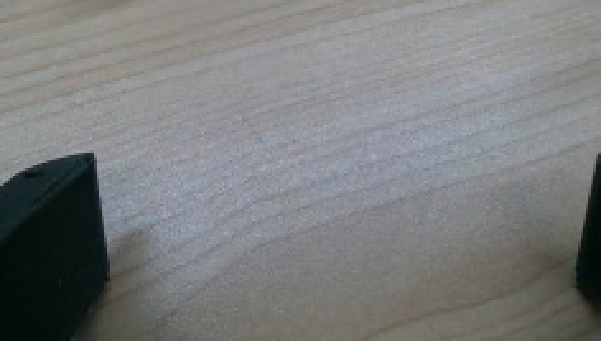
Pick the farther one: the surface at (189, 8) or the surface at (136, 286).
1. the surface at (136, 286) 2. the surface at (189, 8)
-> 2.
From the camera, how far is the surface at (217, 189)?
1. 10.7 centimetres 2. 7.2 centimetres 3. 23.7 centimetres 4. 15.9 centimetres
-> 1.
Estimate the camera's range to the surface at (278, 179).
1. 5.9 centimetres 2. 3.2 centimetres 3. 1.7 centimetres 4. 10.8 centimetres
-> 4.
